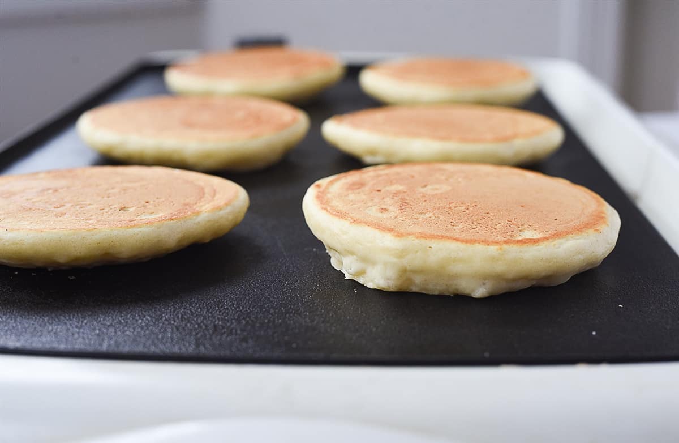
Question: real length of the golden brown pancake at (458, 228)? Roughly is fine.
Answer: About 10 centimetres

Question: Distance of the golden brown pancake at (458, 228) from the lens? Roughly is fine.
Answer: About 39 centimetres

